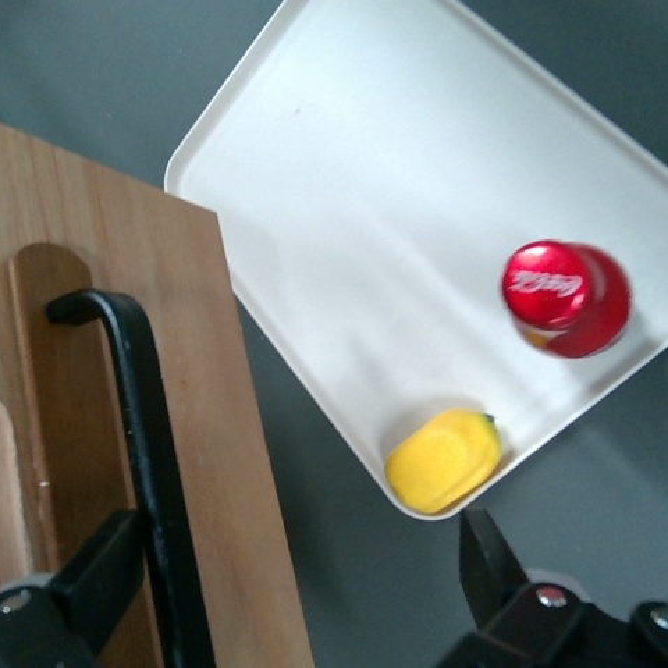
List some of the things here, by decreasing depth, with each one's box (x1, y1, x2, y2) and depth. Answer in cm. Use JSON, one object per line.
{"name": "yellow toy fruit", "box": [385, 408, 502, 514], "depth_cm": 33.9}
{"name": "red object", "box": [502, 239, 632, 358], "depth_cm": 22.8}

